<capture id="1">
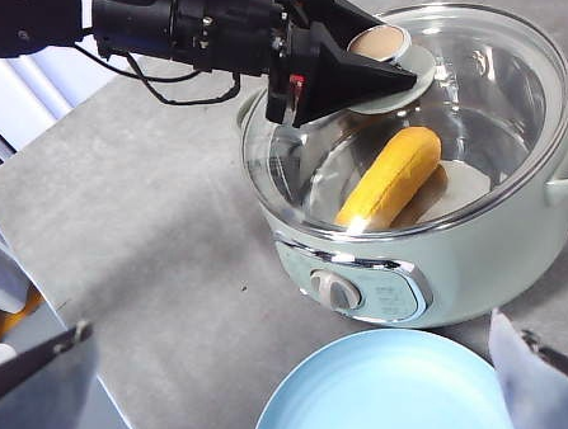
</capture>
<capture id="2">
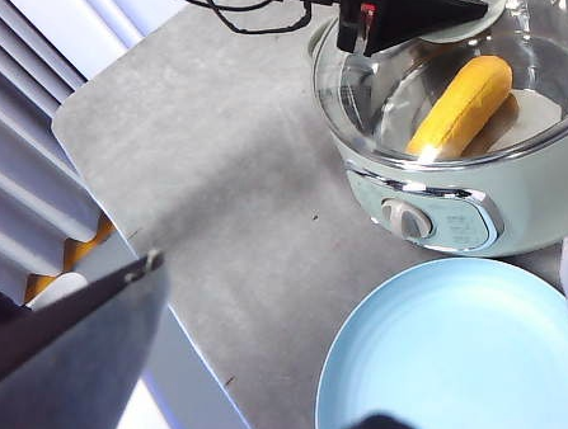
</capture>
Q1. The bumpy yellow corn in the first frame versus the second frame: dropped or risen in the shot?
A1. dropped

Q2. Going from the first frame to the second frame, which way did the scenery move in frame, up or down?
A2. up

